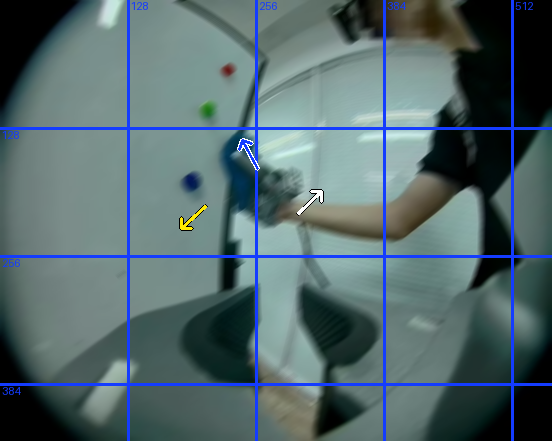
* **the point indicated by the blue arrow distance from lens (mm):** 246
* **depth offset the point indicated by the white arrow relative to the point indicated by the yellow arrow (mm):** 429
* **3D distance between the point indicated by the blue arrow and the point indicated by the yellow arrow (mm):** 215
